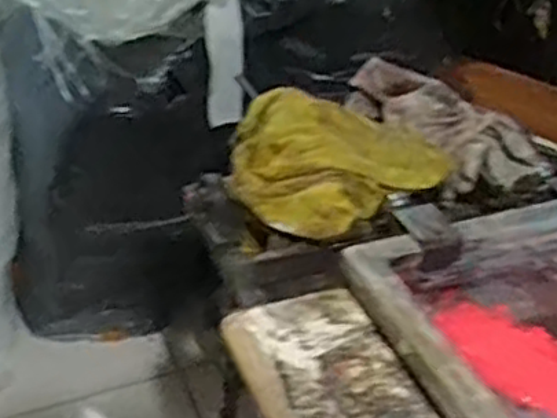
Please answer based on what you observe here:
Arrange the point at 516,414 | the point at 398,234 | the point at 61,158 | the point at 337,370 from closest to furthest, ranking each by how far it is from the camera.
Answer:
the point at 516,414 < the point at 337,370 < the point at 398,234 < the point at 61,158

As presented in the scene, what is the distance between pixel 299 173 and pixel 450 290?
0.24 meters

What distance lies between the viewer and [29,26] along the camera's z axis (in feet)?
6.07

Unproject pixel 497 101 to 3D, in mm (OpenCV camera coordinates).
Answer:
(477, -234, 1825)

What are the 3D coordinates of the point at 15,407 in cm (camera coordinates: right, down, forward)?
(-55.4, 41.9, 173.7)

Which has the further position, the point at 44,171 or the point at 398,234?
the point at 44,171

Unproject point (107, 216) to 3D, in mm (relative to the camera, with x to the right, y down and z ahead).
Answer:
(-349, 16, 1707)

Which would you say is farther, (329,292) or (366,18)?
(366,18)

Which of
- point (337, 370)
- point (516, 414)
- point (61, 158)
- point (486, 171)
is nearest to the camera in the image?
point (516, 414)

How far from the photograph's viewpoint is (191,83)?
1.52 meters

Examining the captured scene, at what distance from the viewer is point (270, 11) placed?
1.51 m

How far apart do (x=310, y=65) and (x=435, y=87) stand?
47.3cm

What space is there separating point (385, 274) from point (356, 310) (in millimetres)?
54

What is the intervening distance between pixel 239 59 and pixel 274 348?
73.9 cm

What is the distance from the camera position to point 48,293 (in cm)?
183.2

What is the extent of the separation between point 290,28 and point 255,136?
480 millimetres

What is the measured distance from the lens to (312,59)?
159.1cm

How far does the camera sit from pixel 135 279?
1801 mm

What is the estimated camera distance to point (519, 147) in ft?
3.87

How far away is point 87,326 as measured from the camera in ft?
6.13

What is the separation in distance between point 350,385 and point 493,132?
0.49 meters

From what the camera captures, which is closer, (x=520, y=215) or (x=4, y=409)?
(x=520, y=215)

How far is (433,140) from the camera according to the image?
1.15 meters
